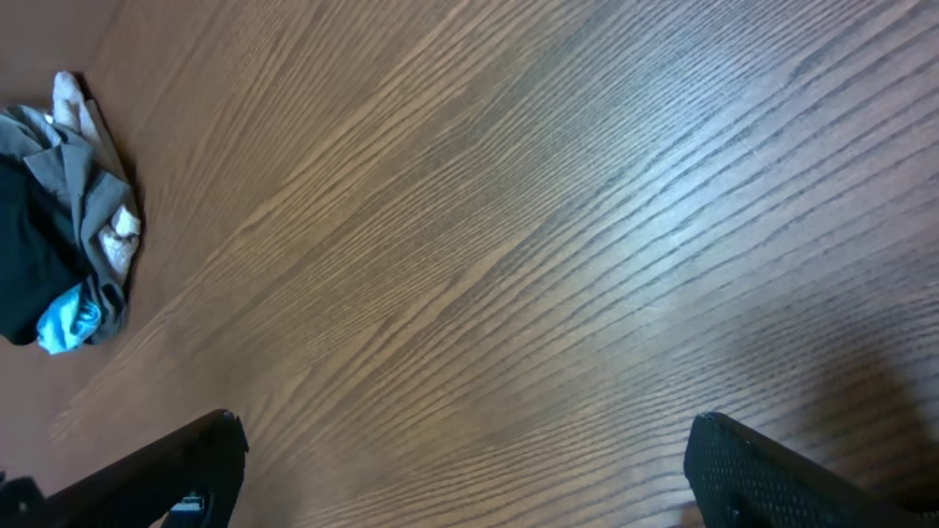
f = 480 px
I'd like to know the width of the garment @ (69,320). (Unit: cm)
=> About 5.7 centimetres.
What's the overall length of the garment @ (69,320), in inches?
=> About 3.4 inches.
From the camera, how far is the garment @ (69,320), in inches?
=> About 22.7 inches.
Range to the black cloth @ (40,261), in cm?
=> About 53.5 centimetres.
